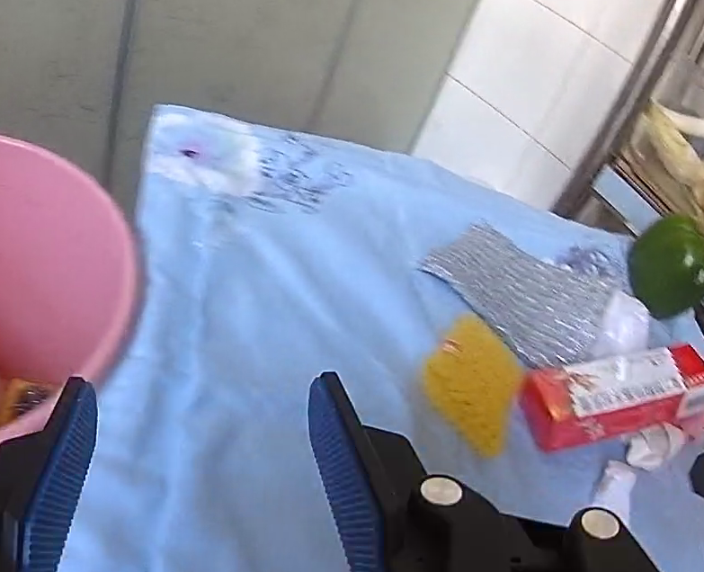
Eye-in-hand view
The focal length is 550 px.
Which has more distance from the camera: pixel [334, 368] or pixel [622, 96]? pixel [622, 96]
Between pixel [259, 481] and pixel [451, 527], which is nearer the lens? pixel [451, 527]
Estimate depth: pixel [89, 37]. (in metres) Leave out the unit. 0.549
